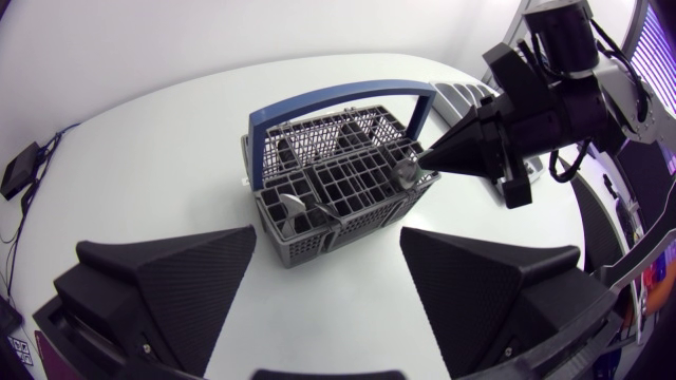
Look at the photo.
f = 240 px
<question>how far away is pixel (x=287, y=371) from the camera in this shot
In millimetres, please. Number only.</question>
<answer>222</answer>
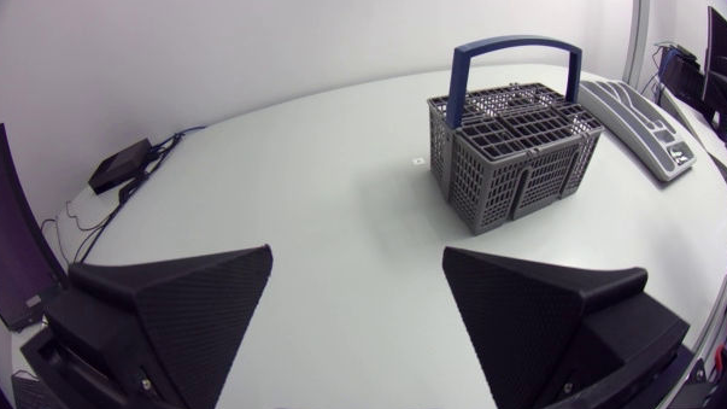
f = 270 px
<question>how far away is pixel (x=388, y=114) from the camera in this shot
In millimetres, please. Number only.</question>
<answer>554</answer>
